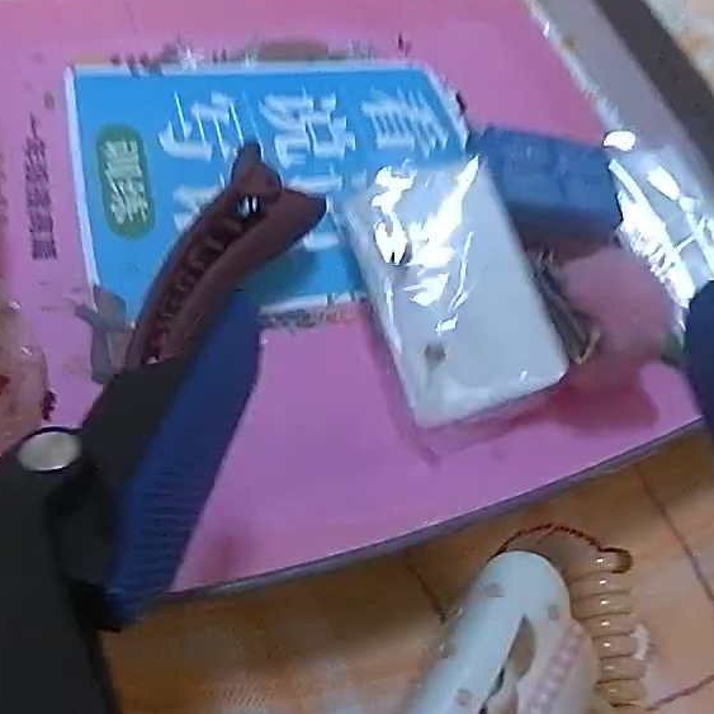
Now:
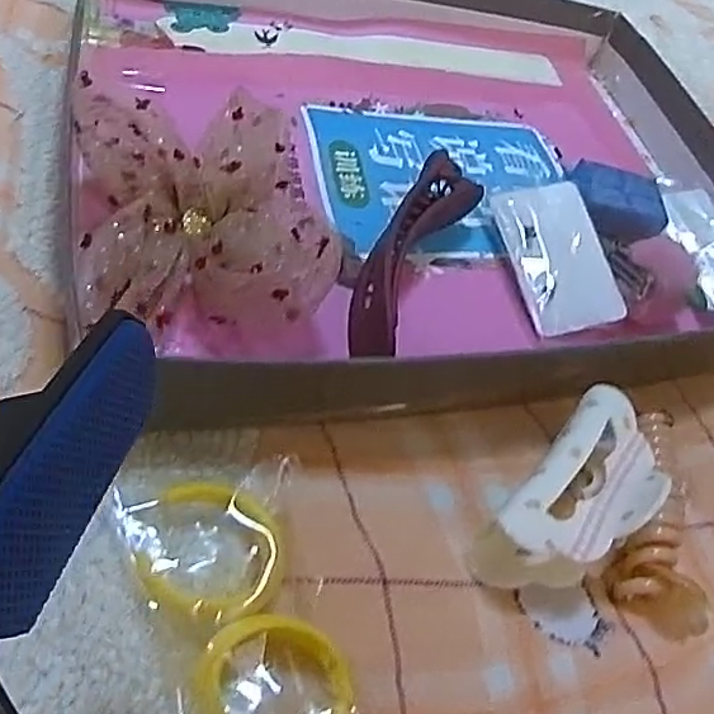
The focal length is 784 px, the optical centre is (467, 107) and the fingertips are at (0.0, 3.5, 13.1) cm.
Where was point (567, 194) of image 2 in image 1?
[469, 180]
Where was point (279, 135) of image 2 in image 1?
out of view
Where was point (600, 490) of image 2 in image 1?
out of view
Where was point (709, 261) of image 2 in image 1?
[686, 272]
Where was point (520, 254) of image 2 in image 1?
[389, 294]
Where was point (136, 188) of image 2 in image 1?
out of view
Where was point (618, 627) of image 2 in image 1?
out of view
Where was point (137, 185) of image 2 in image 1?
out of view
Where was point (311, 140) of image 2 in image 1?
[71, 130]
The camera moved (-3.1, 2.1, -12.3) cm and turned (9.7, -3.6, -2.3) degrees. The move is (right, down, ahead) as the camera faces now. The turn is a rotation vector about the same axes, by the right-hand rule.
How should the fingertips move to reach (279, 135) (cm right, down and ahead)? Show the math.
Match in image 1: out of view, so can't triangulate
Depth ≈ 27.2 cm
Right of the camera ≈ -6.7 cm
Down from the camera ≈ 1.0 cm
From the fingertips = (right, down, depth) − fingertips = (-6.7, 1.0, 27.2) − (0.0, 3.5, 13.1) = (-6.7, -2.5, 14.1) cm
Would closing now pinch that exact spot? no
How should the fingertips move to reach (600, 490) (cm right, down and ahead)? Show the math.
Match in image 1: out of view, so can't triangulate
Depth ≈ 20.9 cm
Right of the camera ≈ 3.9 cm
Down from the camera ≈ 11.3 cm
From the fingertips = (right, down, depth) − fingertips = (3.9, 11.3, 20.9) − (0.0, 3.5, 13.1) = (3.9, 7.8, 7.8) cm
Would closing now pinch that exact spot? no
